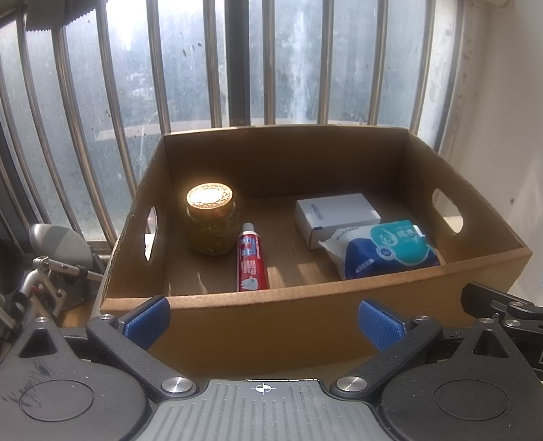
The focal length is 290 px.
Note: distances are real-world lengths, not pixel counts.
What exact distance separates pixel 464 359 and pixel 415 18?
2.289 ft

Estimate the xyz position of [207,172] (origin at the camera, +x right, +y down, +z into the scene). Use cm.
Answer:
(-8.8, -6.7, 39.7)

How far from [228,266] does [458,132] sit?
0.70m

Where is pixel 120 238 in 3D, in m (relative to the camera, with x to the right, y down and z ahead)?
(-0.116, 0.013, 0.205)

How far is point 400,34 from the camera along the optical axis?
50.9 cm

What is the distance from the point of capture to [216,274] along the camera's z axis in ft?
1.06

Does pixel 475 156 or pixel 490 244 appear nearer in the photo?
pixel 490 244

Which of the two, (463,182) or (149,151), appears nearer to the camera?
(463,182)

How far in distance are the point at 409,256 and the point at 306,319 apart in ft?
0.50

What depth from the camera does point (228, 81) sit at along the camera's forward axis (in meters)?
0.64

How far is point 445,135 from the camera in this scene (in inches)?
25.80

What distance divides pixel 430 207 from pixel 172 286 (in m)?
0.35

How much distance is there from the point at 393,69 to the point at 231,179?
464mm

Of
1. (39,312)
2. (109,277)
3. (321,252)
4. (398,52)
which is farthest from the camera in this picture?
(398,52)

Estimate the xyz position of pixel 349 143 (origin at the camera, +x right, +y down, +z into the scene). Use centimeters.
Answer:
(11.1, -11.1, 40.3)

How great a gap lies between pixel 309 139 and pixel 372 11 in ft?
1.24

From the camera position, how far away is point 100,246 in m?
0.84

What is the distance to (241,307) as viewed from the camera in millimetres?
162

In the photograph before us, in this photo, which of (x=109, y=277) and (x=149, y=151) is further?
(x=149, y=151)

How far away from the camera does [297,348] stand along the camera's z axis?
8.09 inches

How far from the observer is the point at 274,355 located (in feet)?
0.68

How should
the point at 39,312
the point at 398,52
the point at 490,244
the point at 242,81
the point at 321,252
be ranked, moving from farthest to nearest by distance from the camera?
1. the point at 242,81
2. the point at 398,52
3. the point at 39,312
4. the point at 321,252
5. the point at 490,244

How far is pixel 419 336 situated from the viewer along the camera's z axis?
0.08m
